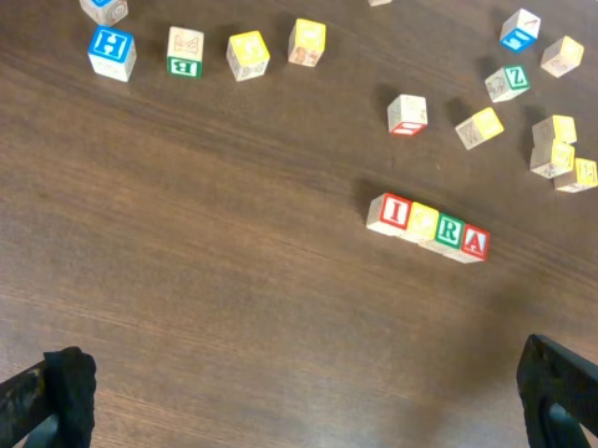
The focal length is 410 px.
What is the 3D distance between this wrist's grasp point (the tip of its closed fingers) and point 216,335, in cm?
27.3

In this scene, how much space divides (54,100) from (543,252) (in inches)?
20.85

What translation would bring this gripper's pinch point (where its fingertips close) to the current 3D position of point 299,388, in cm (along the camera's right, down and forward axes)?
(0.2, 11.4, 26.6)

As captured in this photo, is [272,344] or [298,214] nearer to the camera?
[272,344]

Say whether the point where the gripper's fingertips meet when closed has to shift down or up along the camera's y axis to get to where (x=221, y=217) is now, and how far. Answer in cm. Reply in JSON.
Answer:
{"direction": "up", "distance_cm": 4.0}

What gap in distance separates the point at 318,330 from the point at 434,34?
1.230 feet

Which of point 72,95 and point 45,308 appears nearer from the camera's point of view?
point 45,308

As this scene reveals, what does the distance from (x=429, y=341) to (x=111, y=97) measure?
0.382m

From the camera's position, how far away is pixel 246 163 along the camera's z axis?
15.27 inches

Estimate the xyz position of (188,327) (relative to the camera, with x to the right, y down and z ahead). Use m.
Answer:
(-0.095, 0.089, 0.346)

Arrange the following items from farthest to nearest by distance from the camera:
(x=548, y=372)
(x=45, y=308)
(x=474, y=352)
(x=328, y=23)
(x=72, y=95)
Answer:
(x=328, y=23) → (x=474, y=352) → (x=72, y=95) → (x=45, y=308) → (x=548, y=372)

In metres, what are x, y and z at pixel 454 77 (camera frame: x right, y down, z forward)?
(0.184, -0.174, 0.482)

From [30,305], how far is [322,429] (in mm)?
266

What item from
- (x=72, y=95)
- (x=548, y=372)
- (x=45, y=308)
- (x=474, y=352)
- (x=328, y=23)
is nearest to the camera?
(x=548, y=372)

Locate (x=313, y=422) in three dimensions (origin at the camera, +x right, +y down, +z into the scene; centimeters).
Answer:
(1.3, 17.7, 36.0)

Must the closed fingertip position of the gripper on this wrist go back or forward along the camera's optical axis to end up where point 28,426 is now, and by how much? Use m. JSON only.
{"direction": "back", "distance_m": 0.025}

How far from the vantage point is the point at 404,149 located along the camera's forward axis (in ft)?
1.448

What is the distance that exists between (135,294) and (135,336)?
35mm

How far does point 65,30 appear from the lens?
1.194 feet

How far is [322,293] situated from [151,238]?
0.163m

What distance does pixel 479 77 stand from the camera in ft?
1.617

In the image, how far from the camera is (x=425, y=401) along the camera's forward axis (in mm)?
392

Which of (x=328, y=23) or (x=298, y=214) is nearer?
(x=298, y=214)

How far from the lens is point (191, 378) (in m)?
0.339

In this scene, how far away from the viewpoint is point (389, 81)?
45.4 centimetres

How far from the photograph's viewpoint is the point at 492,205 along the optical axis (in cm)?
46.0

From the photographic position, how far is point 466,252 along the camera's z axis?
40.3 centimetres
